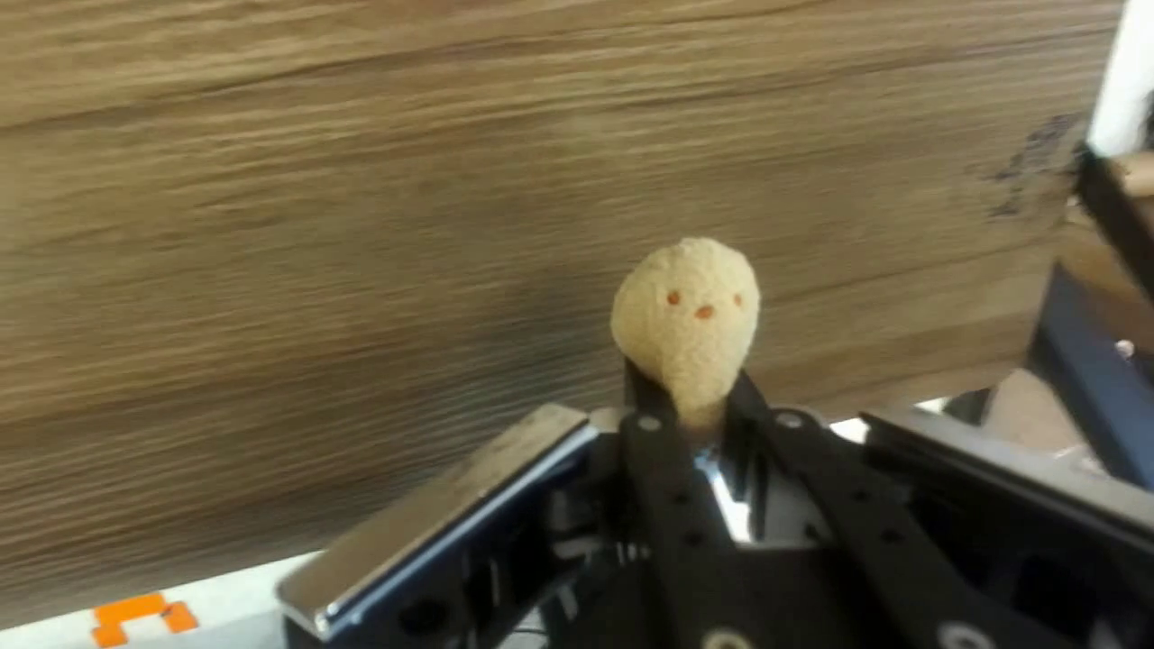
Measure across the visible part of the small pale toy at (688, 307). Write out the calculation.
Real size ~ 3.4 cm
Opposite edges: (657, 382), (717, 242)
Size in the image = sqrt((717 - 657)**2 + (382 - 242)**2) = 152 px
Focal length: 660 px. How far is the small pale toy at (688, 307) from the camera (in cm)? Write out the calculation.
Depth = focal length * real size / size in the image = 660 * 3.4 / 152 = 14.8 cm
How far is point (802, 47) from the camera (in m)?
0.199
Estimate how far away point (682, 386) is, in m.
0.143
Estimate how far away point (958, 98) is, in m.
0.220
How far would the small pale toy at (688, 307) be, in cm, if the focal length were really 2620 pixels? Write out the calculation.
Depth = focal length * real size / size in the image = 2620 * 3.4 / 152 = 58.6 cm
